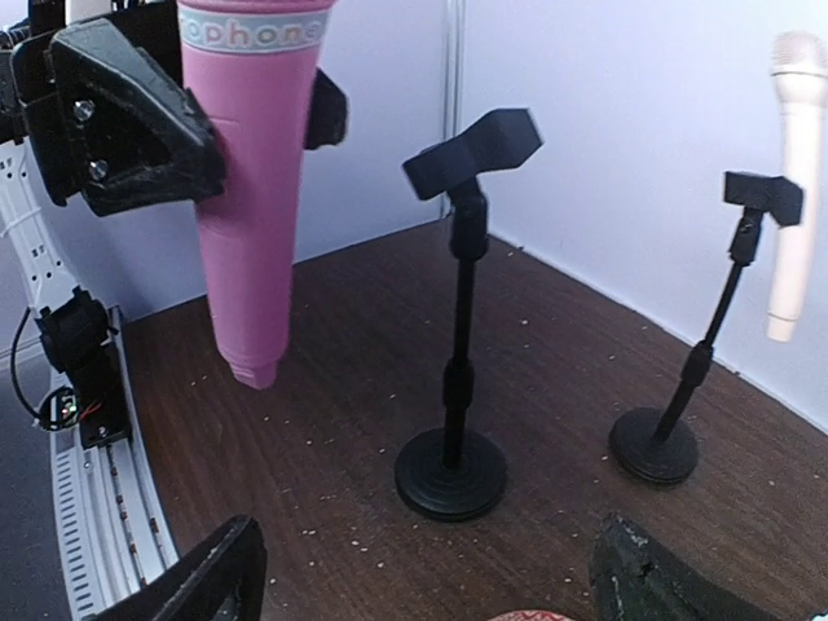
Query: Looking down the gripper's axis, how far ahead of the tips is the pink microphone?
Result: 1 inch
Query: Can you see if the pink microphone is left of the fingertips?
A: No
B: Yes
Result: B: Yes
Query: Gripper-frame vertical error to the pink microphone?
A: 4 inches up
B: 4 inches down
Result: A: 4 inches up
